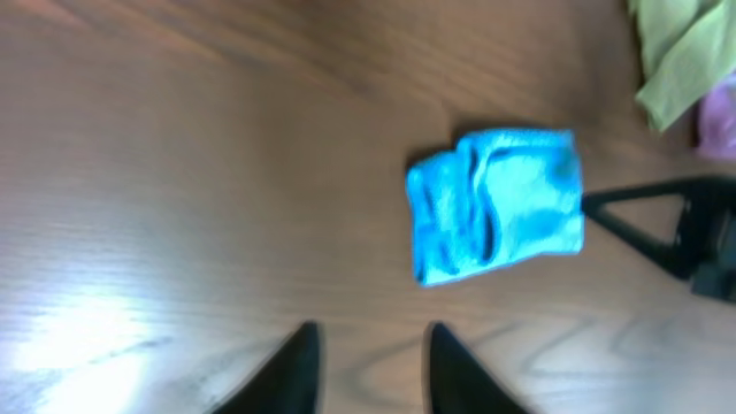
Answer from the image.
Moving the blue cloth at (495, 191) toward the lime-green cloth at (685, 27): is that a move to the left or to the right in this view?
right
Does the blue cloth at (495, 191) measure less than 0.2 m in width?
yes
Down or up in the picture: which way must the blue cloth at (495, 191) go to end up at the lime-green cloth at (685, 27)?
up
